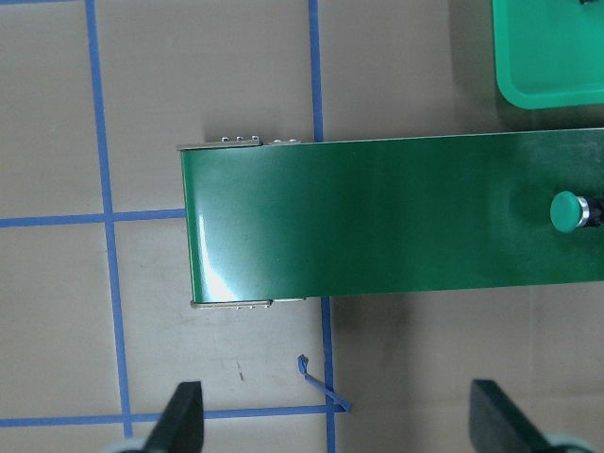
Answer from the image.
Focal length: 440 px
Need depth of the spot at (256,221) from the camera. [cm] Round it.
Depth: 42 centimeters.
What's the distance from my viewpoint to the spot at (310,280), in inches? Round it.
The depth is 17 inches.
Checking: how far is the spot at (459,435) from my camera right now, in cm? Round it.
I'd say 52 centimeters.
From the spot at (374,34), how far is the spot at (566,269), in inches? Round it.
Just about 12 inches.
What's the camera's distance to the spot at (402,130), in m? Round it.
Its depth is about 0.48 meters.
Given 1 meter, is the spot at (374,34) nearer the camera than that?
yes
